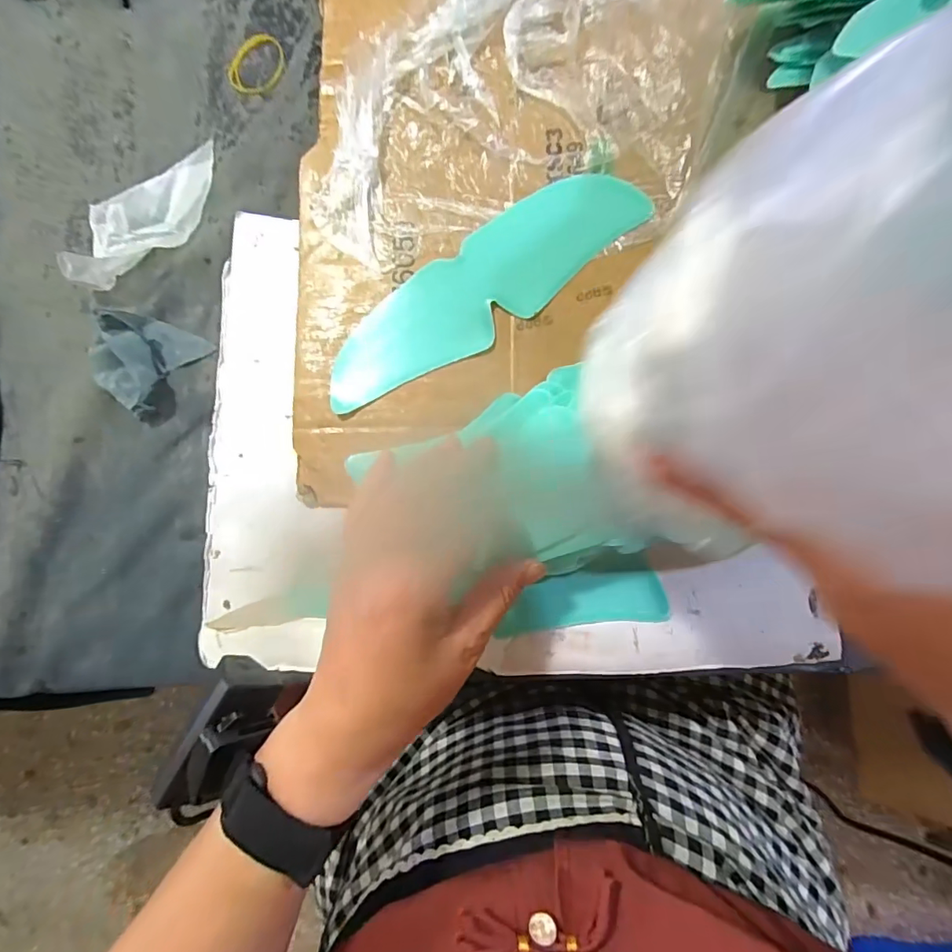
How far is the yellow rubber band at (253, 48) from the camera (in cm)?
34.7
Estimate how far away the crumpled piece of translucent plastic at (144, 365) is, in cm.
31.5
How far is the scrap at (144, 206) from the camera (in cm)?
32.7
